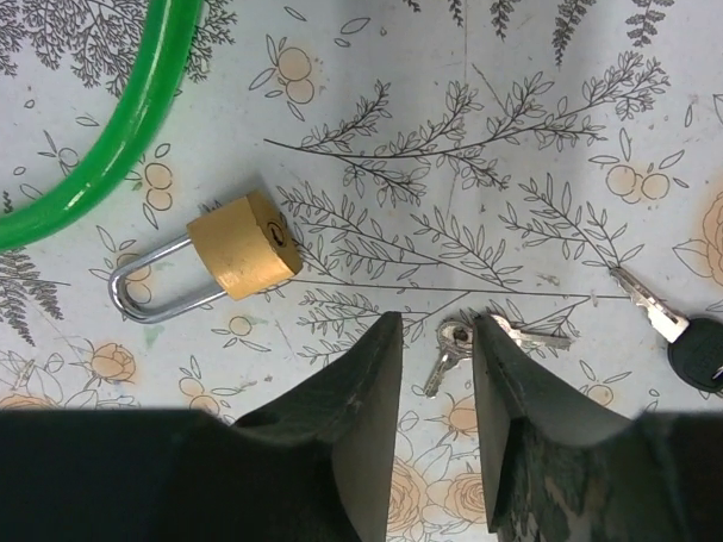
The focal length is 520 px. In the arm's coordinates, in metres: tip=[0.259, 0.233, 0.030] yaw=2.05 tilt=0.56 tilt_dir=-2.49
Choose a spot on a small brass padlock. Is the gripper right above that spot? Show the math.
Small brass padlock: at (240, 238)
Where the gripper would land: (446, 290)
Offset right in the image ≈ -0.064 m
Offset up in the image ≈ 0.021 m
Image right, in the arm's axes = (cos(yaw), sin(yaw)) = (cos(2.05), sin(2.05)) = (-0.461, 0.887)
Image up, in the arm's axes = (-sin(yaw), cos(yaw)) = (-0.887, -0.461)
Move = offset right × image right + offset up × image up = -0.064 × (-0.461, 0.887) + 0.021 × (-0.887, -0.461) = (0.011, -0.066) m
Goal = tip + move = (0.259, 0.233) + (0.011, -0.066) = (0.270, 0.167) m
Length of the move = √(0.011² + (-0.066)²) = 0.067 m
Lined up (within 0.02 m)? 0.067 ≥ 0.02, so no
